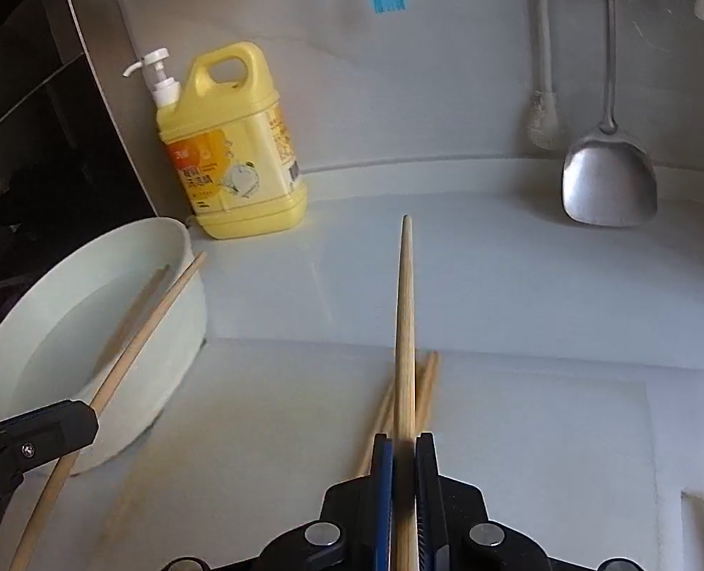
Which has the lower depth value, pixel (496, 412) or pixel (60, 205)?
pixel (496, 412)
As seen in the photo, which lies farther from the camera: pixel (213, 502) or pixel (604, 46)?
pixel (604, 46)
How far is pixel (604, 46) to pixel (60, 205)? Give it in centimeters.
73.7
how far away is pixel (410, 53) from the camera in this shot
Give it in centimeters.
40.9
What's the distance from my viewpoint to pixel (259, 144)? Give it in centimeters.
42.7
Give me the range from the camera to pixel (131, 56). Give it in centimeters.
46.0
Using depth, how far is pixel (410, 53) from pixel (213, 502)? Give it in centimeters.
43.8
